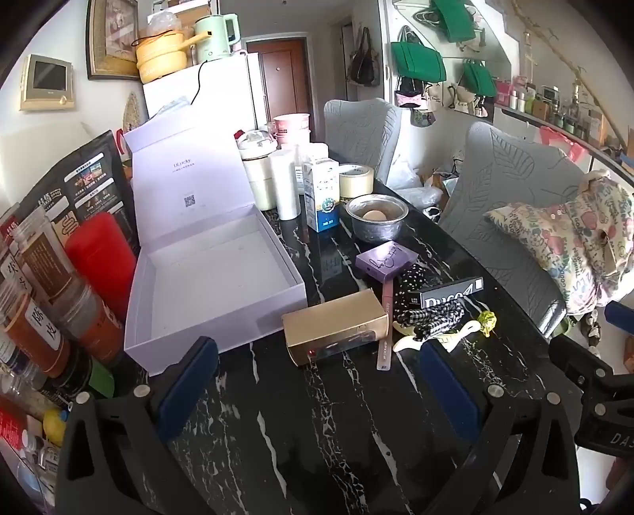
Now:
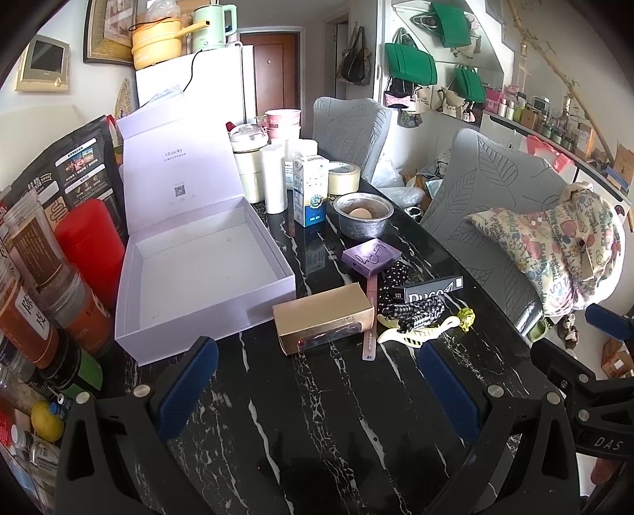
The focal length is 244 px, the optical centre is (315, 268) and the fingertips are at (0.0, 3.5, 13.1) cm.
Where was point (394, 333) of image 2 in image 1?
[411, 341]
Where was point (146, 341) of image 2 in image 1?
[156, 351]
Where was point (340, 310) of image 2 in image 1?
[352, 318]
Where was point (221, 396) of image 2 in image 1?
[230, 407]
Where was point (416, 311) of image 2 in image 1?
[433, 317]
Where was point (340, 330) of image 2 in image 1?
[353, 339]
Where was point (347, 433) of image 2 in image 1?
[359, 449]
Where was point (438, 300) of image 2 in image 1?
[458, 304]
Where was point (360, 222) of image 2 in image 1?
[374, 225]
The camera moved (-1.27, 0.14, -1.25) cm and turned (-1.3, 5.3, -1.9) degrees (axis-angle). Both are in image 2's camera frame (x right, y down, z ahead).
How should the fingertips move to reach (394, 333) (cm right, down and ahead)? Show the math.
Same point in image 1: (411, 341)
Lens distortion: too large to triangulate
Depth by eye ≈ 25.7 cm
Right of the camera ≈ 8.9 cm
Down from the camera ≈ 7.4 cm
Offset = (right, down, depth) - fingertips = (8.9, 7.4, 25.7) - (0.0, 3.5, 13.1) = (8.9, 3.9, 12.6) cm
Between the fingers? no
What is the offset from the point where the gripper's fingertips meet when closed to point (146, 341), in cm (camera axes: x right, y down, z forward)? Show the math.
Same point in image 1: (156, 351)
Lens distortion: large, but it has little effect on this depth
Corrected for the turn = (156, 351) rotated by (1.3, -5.3, 1.9) degrees = (120, 344)
Disparity in x = 120 - 146 = -26 px
Pixels from centre = 120 - 315 = -195 px
Depth = (focal length * move right - pixels from centre * move ahead) / disparity = (244 * (-1.27) - (-195) * (-1.25)) / (-26) = (-309.88 - 243.75) / (-26) = -553.63 / (-26) = 21.3 cm
Right of the camera ≈ -18.8 cm
Down from the camera ≈ 8.1 cm
Offset = (right, down, depth) - fingertips = (-18.8, 8.1, 21.3) - (0.0, 3.5, 13.1) = (-18.8, 4.6, 8.2) cm
Between the fingers? no
